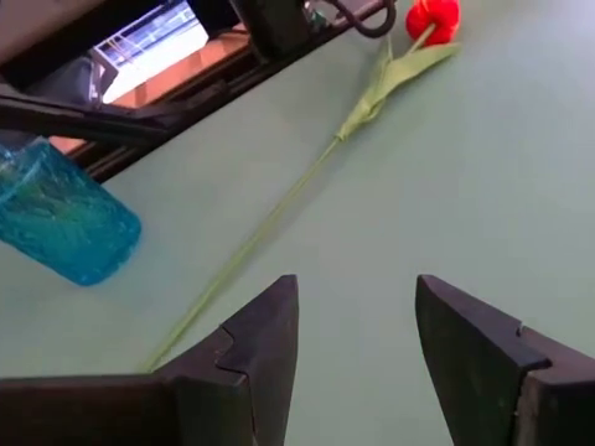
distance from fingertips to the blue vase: 213mm.
